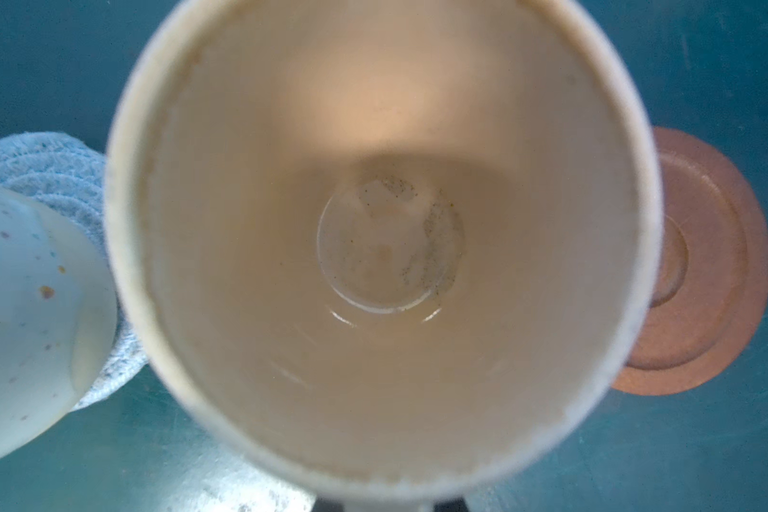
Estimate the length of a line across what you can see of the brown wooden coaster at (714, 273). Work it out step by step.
True size ≈ 10.0 cm
Edge pixels: (683, 390), (720, 152)
Apparent size = √((720 - 683)² + (390 - 152)²) = 241 px
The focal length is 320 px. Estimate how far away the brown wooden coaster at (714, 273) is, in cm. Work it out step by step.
Depth = focal length · true size / apparent size = 320 · 10.0 / 241 = 13.3 cm
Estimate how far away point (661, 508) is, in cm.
14.8
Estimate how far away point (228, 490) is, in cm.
13.8
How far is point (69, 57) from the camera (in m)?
0.141
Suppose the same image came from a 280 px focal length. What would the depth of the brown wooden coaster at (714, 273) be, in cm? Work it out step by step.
Depth = focal length · true size / apparent size = 280 · 10.0 / 241 = 11.6 cm
